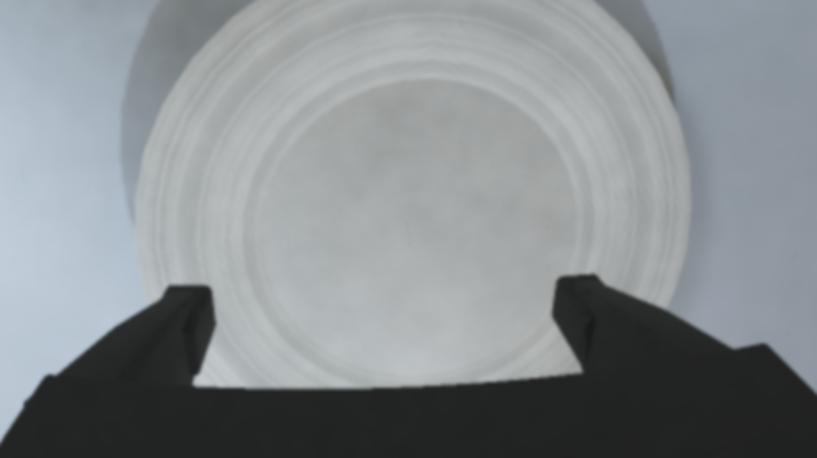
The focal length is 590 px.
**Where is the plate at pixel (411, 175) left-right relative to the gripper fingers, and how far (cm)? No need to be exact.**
right by 2

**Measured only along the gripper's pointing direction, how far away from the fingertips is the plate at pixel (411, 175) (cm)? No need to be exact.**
11

